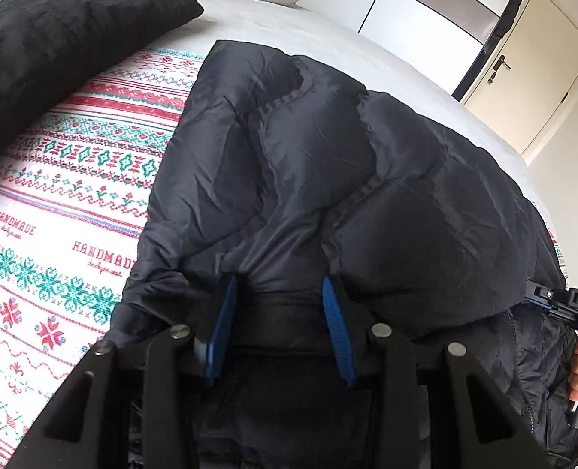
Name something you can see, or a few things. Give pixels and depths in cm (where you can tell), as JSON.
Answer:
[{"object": "dark cushion", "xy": [32, 53]}, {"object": "large dark quilted puffer jacket", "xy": [332, 169], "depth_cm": 14.9}]

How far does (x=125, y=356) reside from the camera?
6.5 cm

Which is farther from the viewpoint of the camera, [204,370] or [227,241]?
[227,241]

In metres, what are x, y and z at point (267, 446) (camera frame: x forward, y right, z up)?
(0.086, -0.008, -0.091)

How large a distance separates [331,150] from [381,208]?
0.046 m

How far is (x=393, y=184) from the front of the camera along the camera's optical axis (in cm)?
15.7

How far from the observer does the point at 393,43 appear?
5.108 ft

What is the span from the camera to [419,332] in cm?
12.6

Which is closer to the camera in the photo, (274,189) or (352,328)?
(352,328)

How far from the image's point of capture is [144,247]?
0.385 ft

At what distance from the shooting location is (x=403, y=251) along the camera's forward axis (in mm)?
138

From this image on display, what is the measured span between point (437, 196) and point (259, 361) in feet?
0.500

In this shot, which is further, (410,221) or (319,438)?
(410,221)

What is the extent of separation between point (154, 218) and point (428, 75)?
7.247 ft

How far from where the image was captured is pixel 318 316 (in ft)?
0.397

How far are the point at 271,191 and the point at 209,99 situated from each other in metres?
0.087

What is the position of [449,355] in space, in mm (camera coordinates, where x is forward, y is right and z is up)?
(64, 49, -38)

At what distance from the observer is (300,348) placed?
0.112 m
